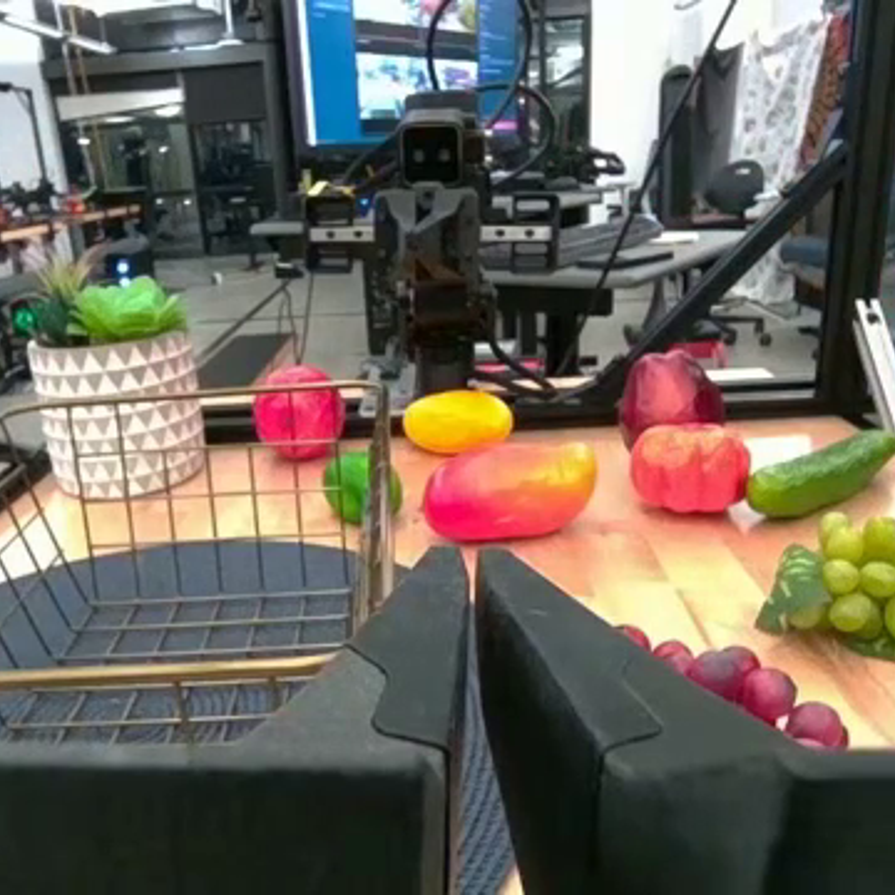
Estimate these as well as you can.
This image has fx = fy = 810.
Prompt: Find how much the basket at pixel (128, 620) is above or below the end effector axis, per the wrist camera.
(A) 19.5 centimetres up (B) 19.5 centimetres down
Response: B

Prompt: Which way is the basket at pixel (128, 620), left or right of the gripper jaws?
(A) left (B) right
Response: A

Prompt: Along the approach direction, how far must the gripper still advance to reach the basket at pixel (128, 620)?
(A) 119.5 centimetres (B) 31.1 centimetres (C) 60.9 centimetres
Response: B

